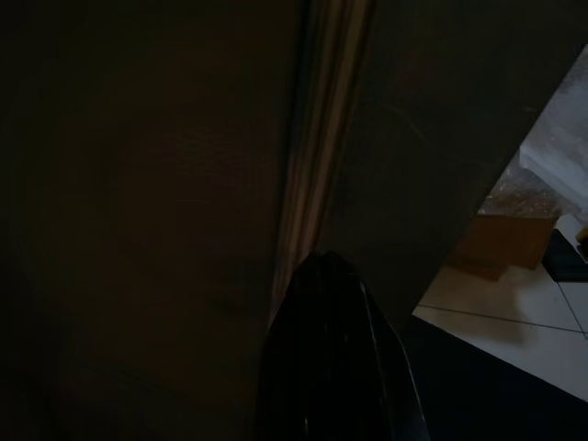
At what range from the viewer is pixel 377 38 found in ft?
0.239

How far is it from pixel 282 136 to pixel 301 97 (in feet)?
0.036

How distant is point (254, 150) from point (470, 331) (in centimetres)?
101.1

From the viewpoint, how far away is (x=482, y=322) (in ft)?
3.149

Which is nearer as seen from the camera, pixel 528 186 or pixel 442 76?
pixel 442 76

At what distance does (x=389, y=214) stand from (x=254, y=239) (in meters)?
0.041

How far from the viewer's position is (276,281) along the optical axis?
0.117m

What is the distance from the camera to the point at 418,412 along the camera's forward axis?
6.8 centimetres

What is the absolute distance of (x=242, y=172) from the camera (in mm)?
97

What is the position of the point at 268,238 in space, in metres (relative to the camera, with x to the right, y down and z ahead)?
(-0.008, 0.005, 0.110)

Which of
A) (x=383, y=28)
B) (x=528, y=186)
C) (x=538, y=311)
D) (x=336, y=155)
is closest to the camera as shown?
(x=383, y=28)

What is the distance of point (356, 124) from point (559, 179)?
0.897 meters

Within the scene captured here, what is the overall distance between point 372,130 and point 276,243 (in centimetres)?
4.4

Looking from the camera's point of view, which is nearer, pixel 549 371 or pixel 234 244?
pixel 234 244

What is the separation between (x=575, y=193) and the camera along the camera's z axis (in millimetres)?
789

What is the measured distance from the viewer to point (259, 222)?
0.107m

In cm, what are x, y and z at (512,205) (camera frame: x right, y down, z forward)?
(48.6, -3.6, 81.6)

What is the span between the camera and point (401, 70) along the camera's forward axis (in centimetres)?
7.9

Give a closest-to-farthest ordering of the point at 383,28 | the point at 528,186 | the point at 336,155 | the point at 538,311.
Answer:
the point at 383,28
the point at 336,155
the point at 528,186
the point at 538,311

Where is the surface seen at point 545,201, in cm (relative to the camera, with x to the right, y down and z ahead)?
(54.8, -4.4, 79.4)

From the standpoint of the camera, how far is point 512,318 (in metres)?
0.982

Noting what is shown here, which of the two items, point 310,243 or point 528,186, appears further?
point 528,186
